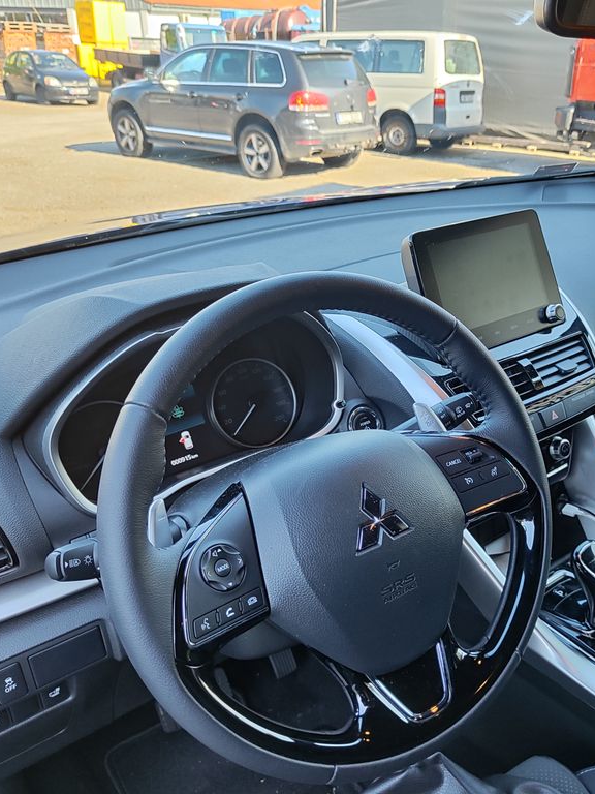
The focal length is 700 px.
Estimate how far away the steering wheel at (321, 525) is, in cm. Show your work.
Endpoints: (321, 272), (321, 782)
Actual span ≈ 40.5 cm
Span in pixels = 782 - 272 = 510 px
Distance from the camera = focal length × actual span / span in pixels = 700 × 40.5 / 510 = 55.6 cm
